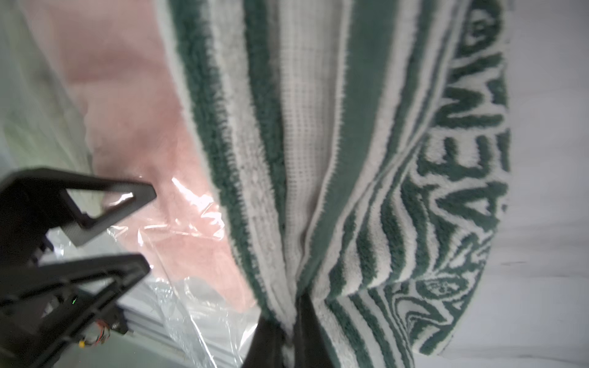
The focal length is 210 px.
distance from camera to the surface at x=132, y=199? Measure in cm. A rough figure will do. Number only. 17
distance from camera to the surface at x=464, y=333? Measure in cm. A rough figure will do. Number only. 21
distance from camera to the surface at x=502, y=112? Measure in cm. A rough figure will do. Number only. 12
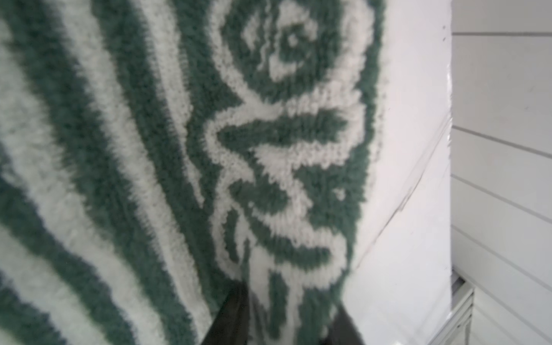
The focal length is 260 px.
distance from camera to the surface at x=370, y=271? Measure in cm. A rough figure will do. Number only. 20
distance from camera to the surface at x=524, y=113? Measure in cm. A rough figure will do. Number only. 18
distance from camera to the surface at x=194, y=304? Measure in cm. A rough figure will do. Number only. 11
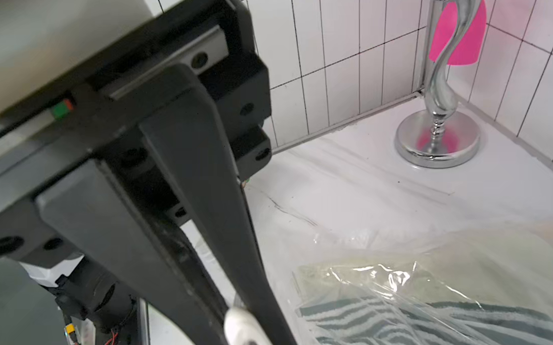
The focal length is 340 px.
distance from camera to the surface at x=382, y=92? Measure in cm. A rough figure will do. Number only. 85
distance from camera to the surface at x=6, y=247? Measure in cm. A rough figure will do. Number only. 9
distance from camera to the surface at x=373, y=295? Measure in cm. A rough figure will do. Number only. 48
